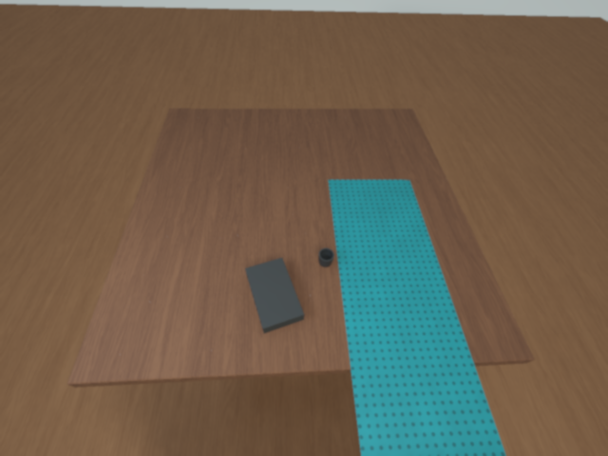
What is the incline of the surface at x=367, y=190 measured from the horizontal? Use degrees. 0
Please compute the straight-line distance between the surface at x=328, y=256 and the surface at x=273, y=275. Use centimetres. 13.5
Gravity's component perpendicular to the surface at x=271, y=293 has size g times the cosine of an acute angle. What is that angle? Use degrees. 0
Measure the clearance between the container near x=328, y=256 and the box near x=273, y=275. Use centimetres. 7.5
